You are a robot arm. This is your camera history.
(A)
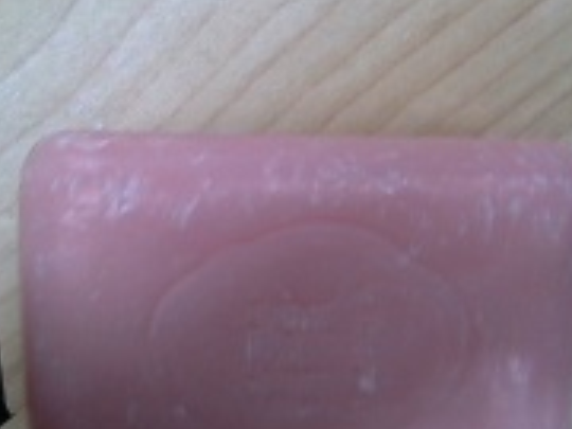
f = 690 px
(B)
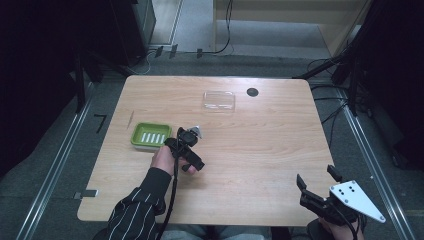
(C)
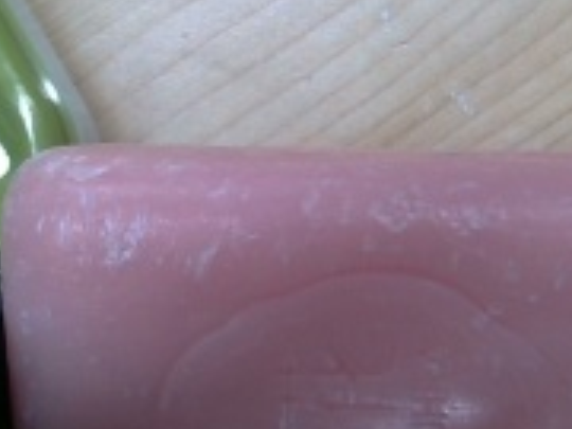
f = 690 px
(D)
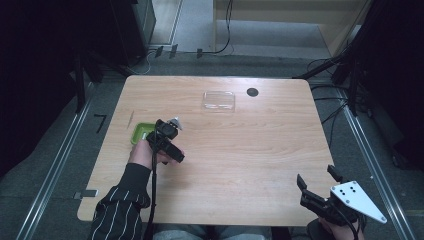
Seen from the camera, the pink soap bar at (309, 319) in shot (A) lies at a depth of 3.4 in.
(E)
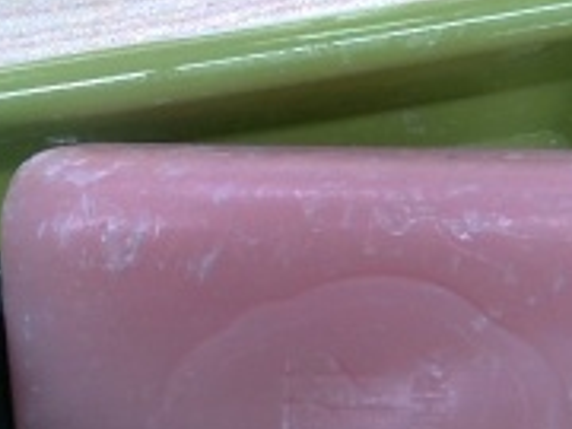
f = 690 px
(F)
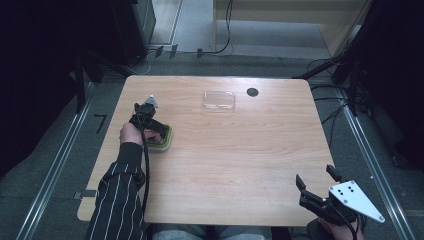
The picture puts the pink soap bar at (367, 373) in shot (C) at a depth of 2.8 in.
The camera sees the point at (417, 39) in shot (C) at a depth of 6.0 in.
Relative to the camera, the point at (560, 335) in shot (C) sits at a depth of 2.8 in.
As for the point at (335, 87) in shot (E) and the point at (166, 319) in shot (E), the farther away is the point at (335, 87) in shot (E).
